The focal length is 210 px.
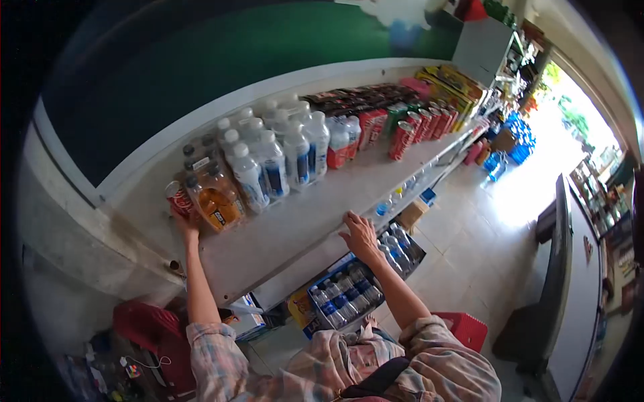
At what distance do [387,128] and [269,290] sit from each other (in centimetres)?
83.5

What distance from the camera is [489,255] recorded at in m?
1.579

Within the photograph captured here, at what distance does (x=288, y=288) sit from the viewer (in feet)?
2.819

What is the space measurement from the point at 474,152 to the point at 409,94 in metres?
2.157

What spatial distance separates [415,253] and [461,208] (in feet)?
5.101

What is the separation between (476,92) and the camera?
90.0 centimetres

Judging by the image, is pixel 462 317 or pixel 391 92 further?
pixel 462 317

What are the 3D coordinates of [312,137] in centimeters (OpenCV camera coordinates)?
(-4.7, -18.9, 47.4)

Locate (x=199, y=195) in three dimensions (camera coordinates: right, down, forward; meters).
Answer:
(-0.282, -0.042, 0.370)

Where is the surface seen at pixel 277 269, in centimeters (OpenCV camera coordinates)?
(-13.3, 13.2, 47.6)

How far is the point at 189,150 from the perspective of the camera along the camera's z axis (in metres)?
0.380

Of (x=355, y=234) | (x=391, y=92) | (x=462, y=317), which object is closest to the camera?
(x=355, y=234)

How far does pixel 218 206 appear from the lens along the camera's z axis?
0.439 meters

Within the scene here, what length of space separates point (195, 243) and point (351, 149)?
1.755 ft

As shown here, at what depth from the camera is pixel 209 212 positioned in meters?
0.413

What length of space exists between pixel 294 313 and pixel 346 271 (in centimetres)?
54.6

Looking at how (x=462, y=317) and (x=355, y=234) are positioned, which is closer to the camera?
(x=355, y=234)

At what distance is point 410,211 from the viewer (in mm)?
1316

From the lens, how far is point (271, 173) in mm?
469

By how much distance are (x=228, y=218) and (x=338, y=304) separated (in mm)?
562

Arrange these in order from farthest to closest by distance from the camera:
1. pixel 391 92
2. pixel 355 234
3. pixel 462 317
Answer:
pixel 462 317 > pixel 391 92 > pixel 355 234

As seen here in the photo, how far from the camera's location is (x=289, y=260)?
495mm
